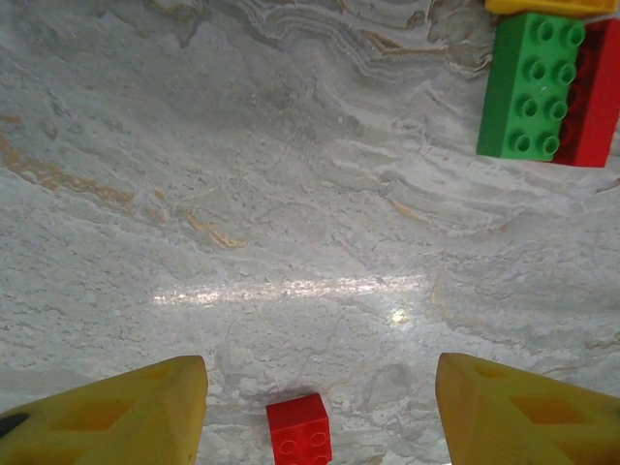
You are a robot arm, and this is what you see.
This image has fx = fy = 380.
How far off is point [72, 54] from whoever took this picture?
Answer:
The depth is 5.7 in.
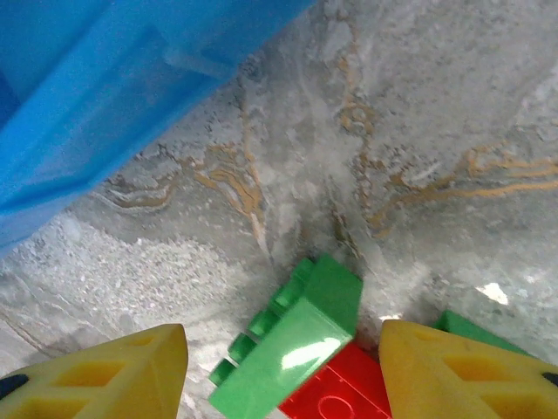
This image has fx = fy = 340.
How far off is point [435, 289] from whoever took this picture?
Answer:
The depth is 4.7 in.
